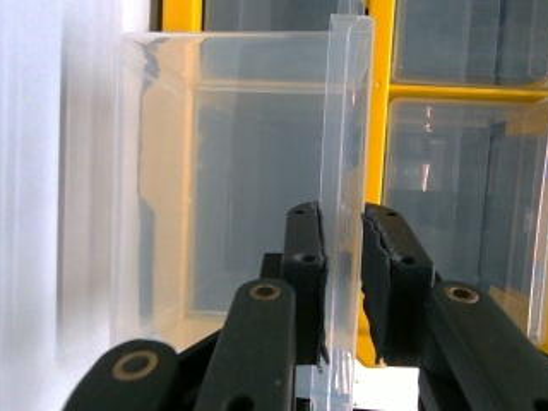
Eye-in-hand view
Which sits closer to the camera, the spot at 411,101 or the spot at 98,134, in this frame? The spot at 98,134
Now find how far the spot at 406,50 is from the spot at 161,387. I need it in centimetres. 18.0 cm
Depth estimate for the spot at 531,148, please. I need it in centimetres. 17.2 cm
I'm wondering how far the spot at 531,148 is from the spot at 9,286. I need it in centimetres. 22.1 cm
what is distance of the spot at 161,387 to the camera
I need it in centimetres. 5.2 cm
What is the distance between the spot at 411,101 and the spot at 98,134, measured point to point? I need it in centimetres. 14.1 cm
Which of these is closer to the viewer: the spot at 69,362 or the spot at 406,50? The spot at 69,362
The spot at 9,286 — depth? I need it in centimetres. 12.2 cm
